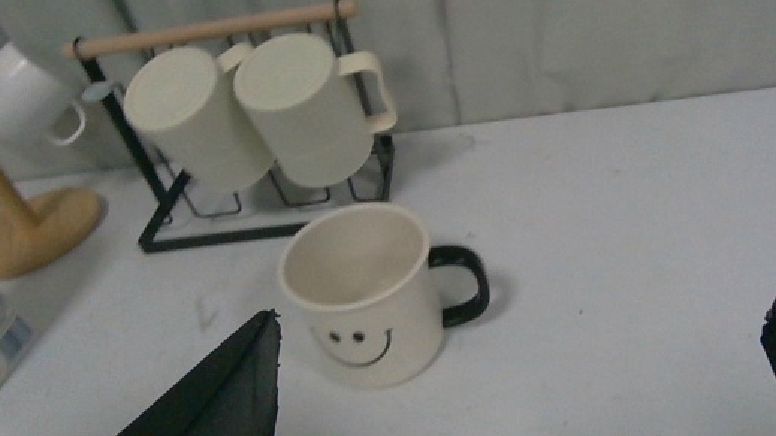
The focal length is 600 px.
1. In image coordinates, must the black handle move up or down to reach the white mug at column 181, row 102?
up
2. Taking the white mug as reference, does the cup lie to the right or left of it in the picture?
right
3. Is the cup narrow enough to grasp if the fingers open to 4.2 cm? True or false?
False
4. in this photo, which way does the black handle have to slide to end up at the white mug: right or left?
left
